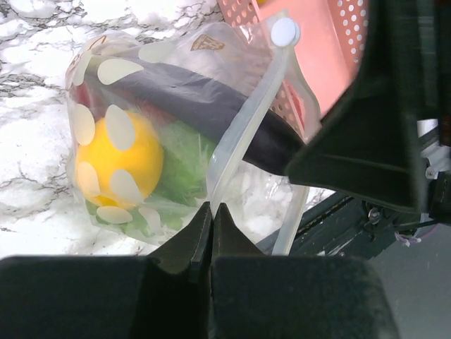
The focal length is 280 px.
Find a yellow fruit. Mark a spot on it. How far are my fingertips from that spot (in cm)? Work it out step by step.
Where the fingertips would meet: pixel (215, 208), depth ≈ 14.9 cm
Yellow fruit: pixel (115, 176), depth ≈ 20.3 cm
Forward = object depth - fingertip depth = 20.3 - 14.9 = 5.4 cm
Right of the fingertips ≈ -7.6 cm
Down from the fingertips ≈ -1.6 cm
Distance = √(forward² + right² + down²) = √(5.4² + (-7.6)² + (-1.6)²) = 9.5 cm
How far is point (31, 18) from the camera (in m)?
0.284
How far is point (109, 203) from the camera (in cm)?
21.8
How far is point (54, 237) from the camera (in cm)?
30.1
